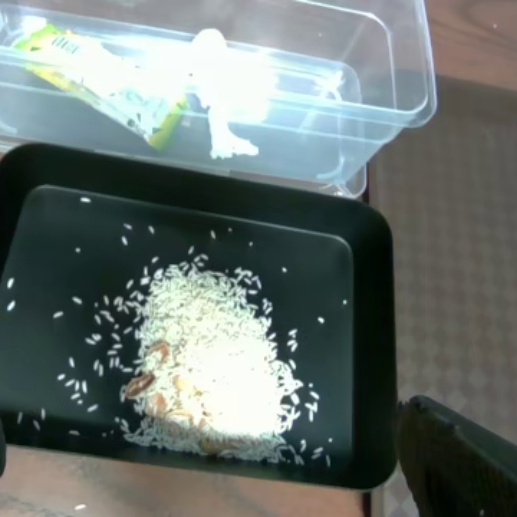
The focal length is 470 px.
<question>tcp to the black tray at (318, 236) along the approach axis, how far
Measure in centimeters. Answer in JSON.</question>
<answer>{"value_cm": 25.7}</answer>
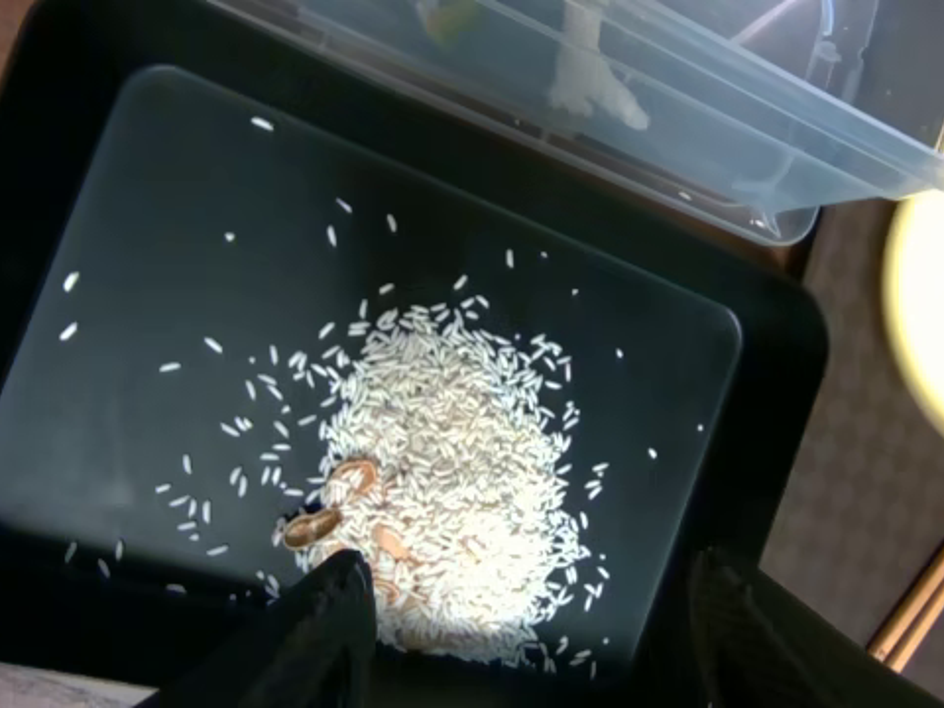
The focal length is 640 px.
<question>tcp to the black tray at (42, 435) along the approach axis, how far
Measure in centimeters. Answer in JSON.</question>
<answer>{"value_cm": 9.8}</answer>
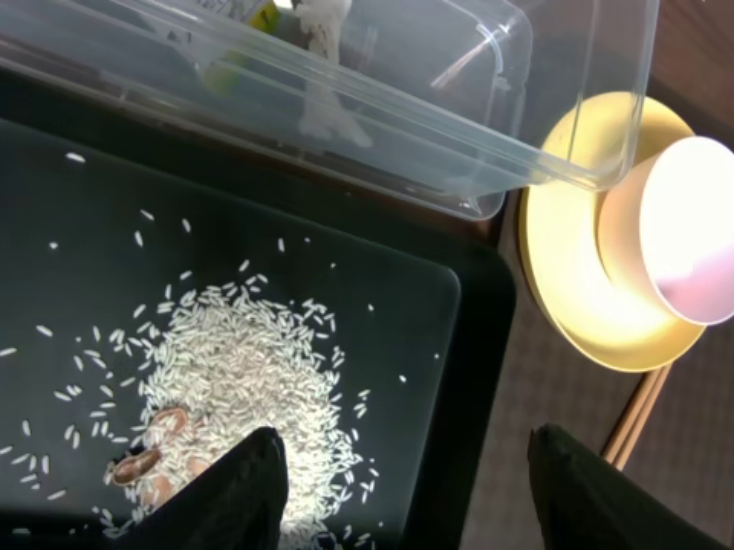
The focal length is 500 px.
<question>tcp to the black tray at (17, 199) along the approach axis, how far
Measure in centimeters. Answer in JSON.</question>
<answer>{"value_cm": 12.8}</answer>
